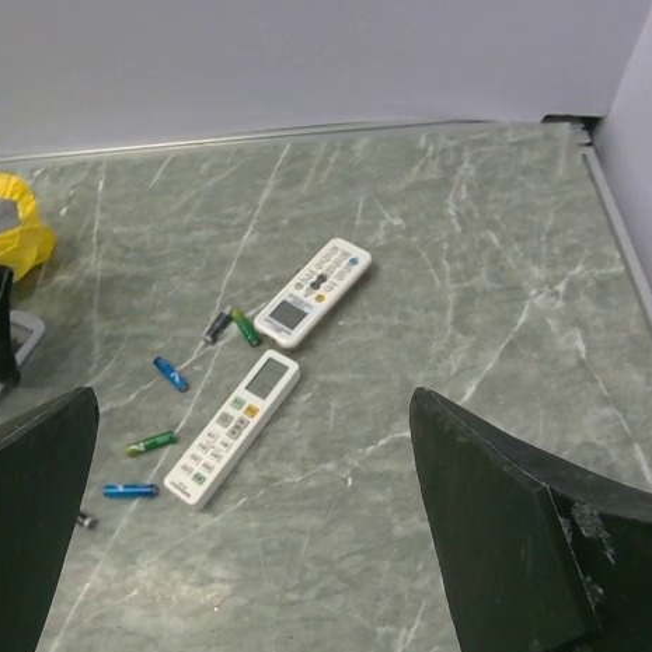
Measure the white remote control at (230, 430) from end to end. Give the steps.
Physical size ≈ 14.6 cm
Opposite edges: (181, 497), (285, 358)
Size in the image = √((285 − 181)² + (497 − 358)²) = 174 px
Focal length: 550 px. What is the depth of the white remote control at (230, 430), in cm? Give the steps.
Depth = focal length × physical size ÷ size in the image = 550 × 14.6 ÷ 174 = 46.1 cm
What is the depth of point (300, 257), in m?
0.577
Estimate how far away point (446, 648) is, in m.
0.369
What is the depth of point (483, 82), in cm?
62.9
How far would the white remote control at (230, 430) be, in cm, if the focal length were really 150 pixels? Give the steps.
Depth = focal length × physical size ÷ size in the image = 150 × 14.6 ÷ 174 = 12.6 cm
